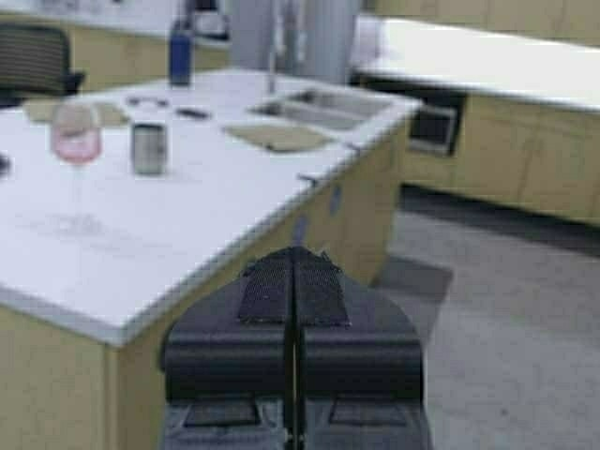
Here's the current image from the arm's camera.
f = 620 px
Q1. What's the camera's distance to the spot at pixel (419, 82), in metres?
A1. 3.88 meters

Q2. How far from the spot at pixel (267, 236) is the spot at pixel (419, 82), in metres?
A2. 2.85 meters

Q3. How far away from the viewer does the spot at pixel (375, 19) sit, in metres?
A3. 4.14 meters

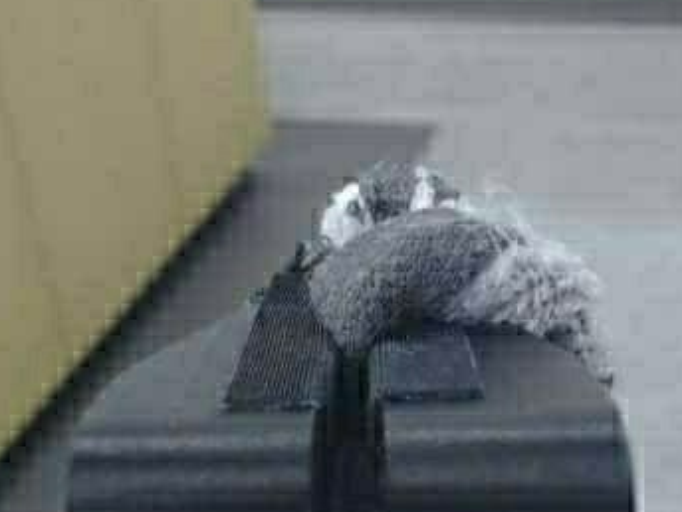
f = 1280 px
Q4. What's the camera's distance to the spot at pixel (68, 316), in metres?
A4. 2.19 meters

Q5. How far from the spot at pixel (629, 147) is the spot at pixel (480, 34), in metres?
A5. 0.82 meters

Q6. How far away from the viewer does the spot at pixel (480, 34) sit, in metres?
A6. 3.54 meters

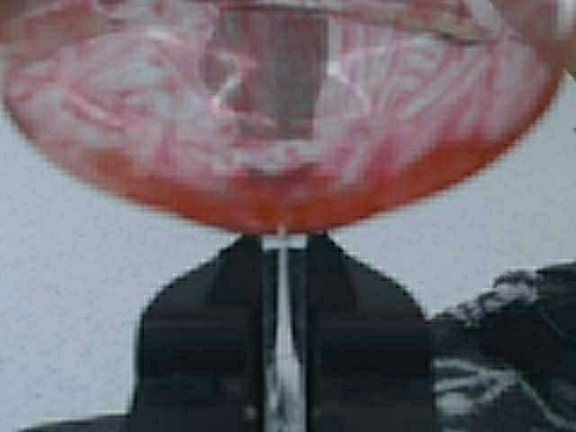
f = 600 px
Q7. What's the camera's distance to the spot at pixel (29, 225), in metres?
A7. 0.39 meters

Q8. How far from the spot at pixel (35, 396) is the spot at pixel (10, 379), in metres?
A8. 0.02 meters

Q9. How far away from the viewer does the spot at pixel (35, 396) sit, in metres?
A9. 0.26 meters

